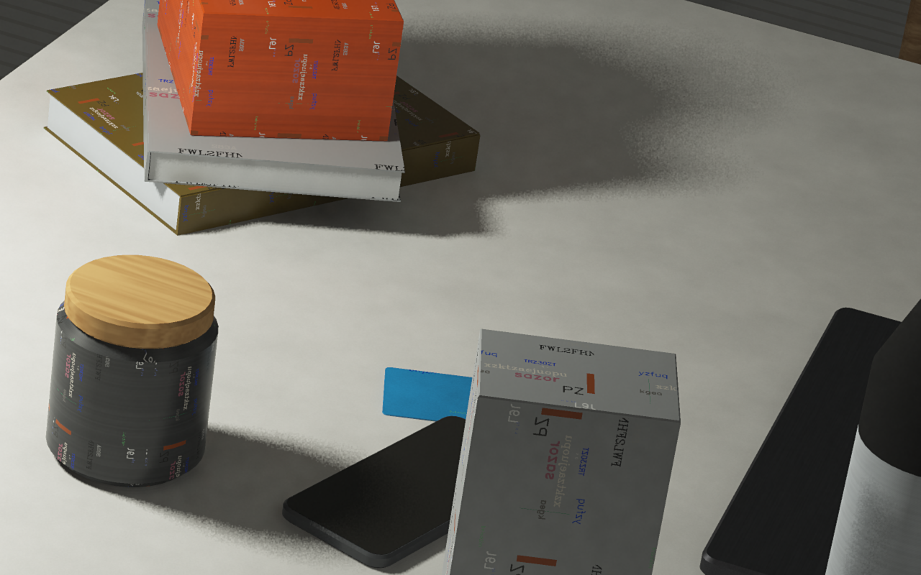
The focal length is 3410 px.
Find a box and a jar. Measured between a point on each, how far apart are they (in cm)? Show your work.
Box: at (284, 66), depth ≈ 206.8 cm
Jar: at (132, 371), depth ≈ 176.7 cm
Offset in the image plane ≈ 18.8 cm
Depth offset = 206.8 − 176.7 = 30.1 cm
Total distance = √(offset in the image plane² + depth offset²) = √(18.8² + 30.1²) = 35.5 cm
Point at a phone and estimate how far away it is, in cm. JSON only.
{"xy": [386, 497], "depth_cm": 181.7}
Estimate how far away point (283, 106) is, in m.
2.081
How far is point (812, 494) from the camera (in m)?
1.872
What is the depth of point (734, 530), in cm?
182.7
